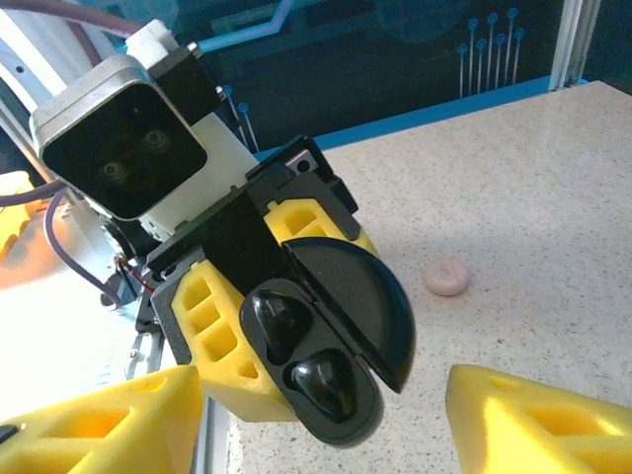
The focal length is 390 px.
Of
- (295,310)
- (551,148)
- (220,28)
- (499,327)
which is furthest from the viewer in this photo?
(220,28)

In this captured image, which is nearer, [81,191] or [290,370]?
[290,370]

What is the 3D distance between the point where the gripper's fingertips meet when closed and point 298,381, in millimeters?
6

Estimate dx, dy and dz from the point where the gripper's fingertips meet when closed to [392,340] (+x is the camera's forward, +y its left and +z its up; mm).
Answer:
(-9, -15, 13)

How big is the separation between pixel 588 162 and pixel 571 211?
12.0cm

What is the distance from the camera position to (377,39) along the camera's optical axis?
0.70 metres

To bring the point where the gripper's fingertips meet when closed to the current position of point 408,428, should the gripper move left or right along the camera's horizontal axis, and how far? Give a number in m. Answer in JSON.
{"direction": "right", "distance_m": 0.079}

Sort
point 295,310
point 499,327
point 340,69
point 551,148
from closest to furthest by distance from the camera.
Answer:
point 295,310 → point 499,327 → point 551,148 → point 340,69

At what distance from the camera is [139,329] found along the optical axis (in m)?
0.48

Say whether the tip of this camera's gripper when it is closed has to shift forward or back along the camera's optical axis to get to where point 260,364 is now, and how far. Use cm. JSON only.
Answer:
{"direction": "forward", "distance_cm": 1.7}

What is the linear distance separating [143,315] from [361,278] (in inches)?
18.32

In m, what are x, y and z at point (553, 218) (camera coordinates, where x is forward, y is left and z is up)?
(0.484, -0.298, 0.028)

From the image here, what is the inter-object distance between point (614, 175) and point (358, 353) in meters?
0.59

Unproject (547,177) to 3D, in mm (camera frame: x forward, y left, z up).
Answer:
(545, -327, 91)

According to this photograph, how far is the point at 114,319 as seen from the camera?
510mm

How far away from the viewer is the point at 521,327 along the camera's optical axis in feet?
1.27

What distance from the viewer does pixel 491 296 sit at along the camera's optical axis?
42.0 cm

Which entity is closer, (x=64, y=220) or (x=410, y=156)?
(x=410, y=156)

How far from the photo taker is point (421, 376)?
0.37 m

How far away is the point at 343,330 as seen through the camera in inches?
3.81

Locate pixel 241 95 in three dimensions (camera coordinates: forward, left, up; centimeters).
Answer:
(72.3, 14.3, 27.4)

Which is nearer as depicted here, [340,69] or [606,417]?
[606,417]

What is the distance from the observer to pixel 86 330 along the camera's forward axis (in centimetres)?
50.8

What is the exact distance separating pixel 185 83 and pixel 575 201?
1.734 feet

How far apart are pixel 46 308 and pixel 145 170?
560 millimetres

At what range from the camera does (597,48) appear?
0.71m

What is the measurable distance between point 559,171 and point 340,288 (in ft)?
1.90
